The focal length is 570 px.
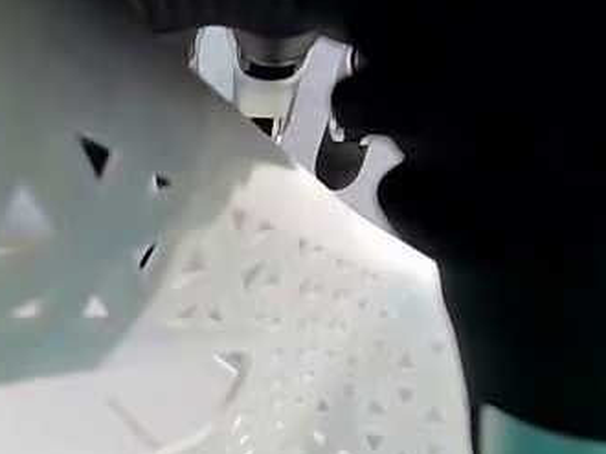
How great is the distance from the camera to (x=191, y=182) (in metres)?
0.096

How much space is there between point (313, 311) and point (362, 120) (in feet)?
0.348

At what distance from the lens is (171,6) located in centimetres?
7.1

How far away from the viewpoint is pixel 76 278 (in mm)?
85

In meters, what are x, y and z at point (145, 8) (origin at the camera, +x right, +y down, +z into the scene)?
(-0.020, -0.027, 0.072)

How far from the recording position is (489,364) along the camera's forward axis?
0.235 feet

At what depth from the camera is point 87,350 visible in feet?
0.314

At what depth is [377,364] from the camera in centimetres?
19.7

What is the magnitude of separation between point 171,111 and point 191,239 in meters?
0.027

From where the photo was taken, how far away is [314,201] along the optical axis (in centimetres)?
14.0

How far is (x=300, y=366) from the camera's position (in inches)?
7.19

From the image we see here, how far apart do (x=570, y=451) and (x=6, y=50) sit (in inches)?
3.09

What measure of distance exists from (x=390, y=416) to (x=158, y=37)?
0.160 meters

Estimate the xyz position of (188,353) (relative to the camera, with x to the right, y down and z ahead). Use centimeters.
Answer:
(-2.6, 2.9, 12.6)

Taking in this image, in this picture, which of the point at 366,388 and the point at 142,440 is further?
the point at 366,388

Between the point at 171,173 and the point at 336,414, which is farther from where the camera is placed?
the point at 336,414

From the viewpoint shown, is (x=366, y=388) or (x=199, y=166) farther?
(x=366, y=388)

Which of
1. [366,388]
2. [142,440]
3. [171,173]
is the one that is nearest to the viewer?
[171,173]

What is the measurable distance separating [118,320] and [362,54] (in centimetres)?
6.5

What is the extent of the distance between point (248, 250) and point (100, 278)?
4.0cm

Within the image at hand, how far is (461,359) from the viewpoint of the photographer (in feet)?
0.252

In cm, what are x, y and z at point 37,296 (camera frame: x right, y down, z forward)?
(-4.1, 1.1, 8.4)

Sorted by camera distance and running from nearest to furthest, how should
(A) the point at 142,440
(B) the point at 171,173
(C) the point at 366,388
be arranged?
(B) the point at 171,173 < (A) the point at 142,440 < (C) the point at 366,388
